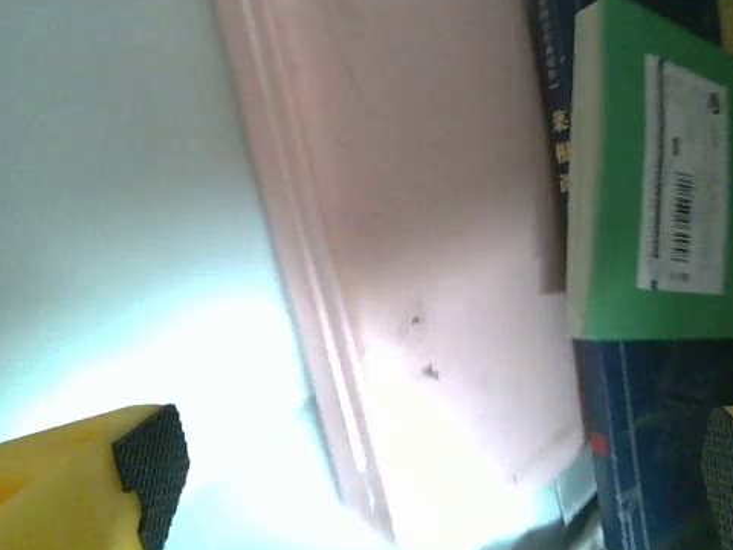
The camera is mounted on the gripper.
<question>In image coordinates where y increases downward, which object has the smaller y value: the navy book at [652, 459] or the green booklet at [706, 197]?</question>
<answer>the green booklet</answer>
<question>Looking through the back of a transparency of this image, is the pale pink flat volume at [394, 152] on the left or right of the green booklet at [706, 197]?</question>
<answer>right</answer>
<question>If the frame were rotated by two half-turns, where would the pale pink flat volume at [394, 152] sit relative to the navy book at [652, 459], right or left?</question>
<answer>left</answer>
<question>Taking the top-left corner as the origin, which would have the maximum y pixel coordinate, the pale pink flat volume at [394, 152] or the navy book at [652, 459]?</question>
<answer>the navy book</answer>
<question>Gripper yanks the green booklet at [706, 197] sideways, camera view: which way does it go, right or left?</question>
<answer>left</answer>
